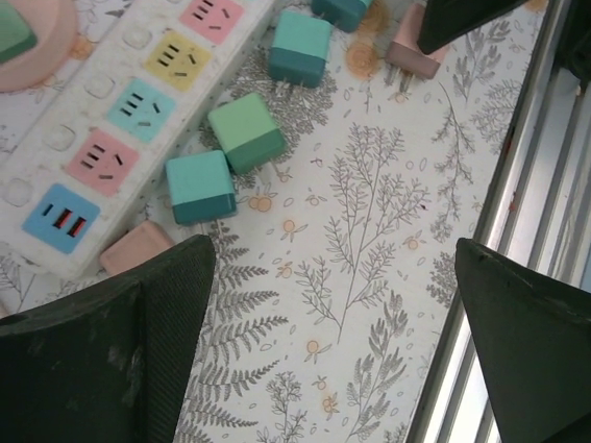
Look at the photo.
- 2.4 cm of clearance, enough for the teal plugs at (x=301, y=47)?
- no
